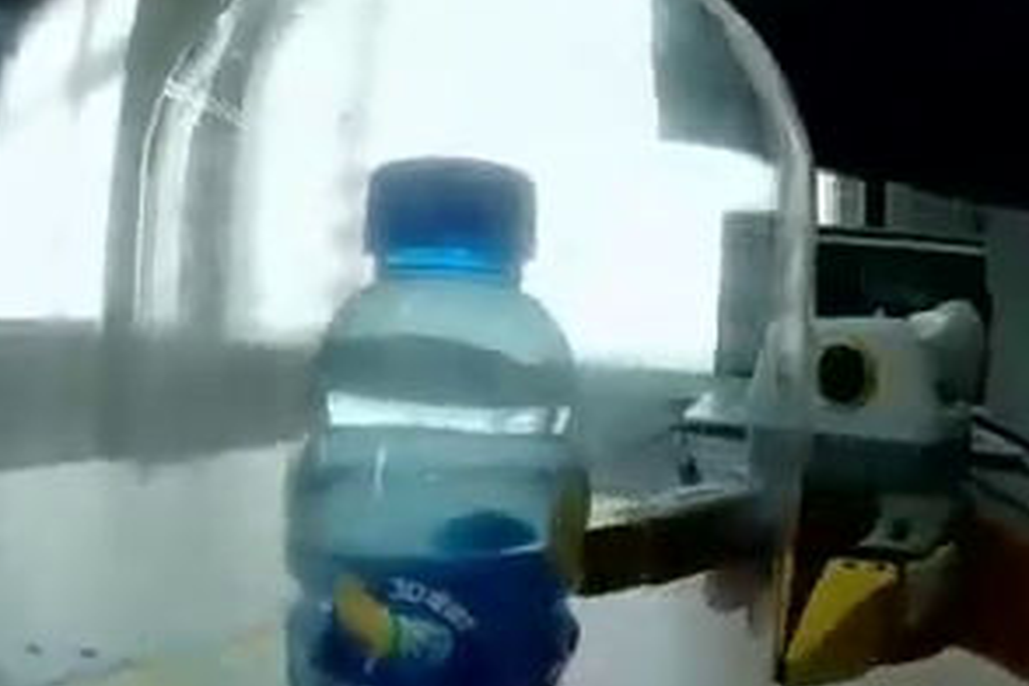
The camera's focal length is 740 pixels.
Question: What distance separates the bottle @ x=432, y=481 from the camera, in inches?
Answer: approximately 5.6 inches

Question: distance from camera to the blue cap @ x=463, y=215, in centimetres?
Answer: approximately 14.8 centimetres

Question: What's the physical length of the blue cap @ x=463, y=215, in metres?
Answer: approximately 0.035 metres

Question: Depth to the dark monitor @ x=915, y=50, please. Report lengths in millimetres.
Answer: approximately 770 millimetres

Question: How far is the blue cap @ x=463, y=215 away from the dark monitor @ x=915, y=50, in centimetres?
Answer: approximately 100.1 centimetres

